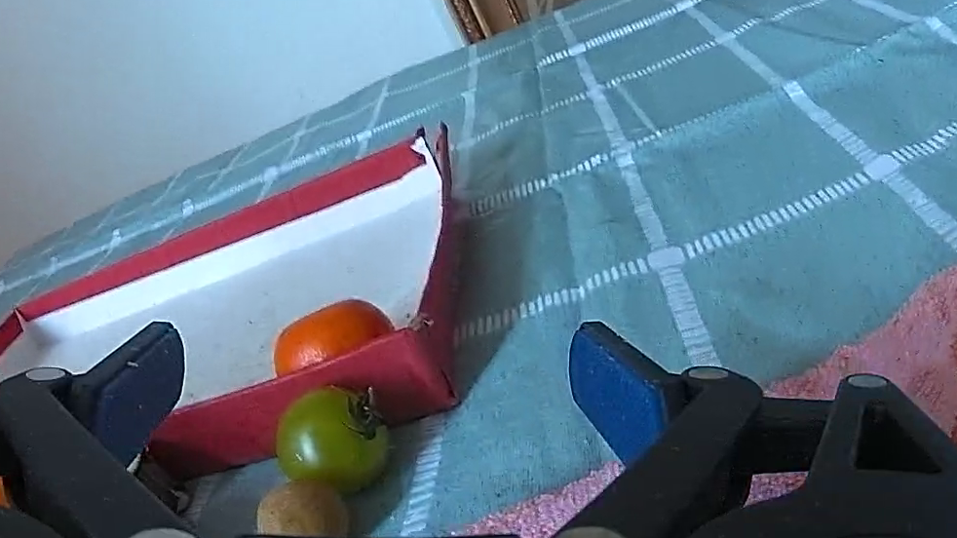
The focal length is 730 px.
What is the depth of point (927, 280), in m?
0.16
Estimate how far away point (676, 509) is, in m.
0.06
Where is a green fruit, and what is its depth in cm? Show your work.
Location: (333, 440)
Endpoints: (276, 431), (388, 448)
Size in pixels = sqrt((388 - 276)**2 + (448 - 431)**2) = 113 px
Real size ~ 3.4 cm
Depth = focal length * real size / size in pixels = 730 * 3.4 / 113 = 22.0 cm
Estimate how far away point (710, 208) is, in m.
0.26
